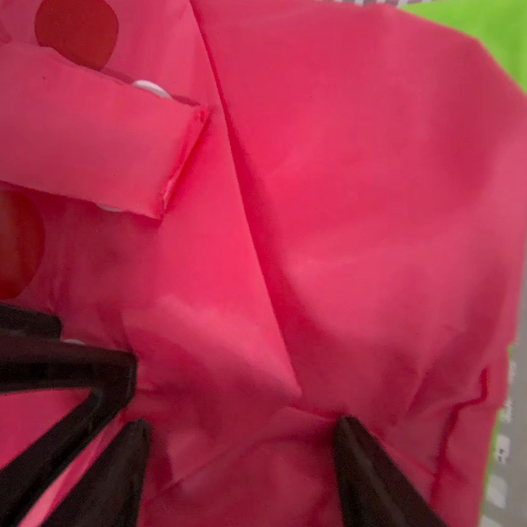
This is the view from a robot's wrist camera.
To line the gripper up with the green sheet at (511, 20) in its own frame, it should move 0.092 meters to the right and 0.108 meters up.
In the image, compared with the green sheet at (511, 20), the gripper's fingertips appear lower.
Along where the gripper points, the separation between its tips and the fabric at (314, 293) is 0.013 meters.
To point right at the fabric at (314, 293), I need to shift 0.022 meters to the right and 0.040 meters up.
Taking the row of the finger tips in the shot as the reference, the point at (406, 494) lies below it.
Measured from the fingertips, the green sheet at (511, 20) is 0.157 meters away.
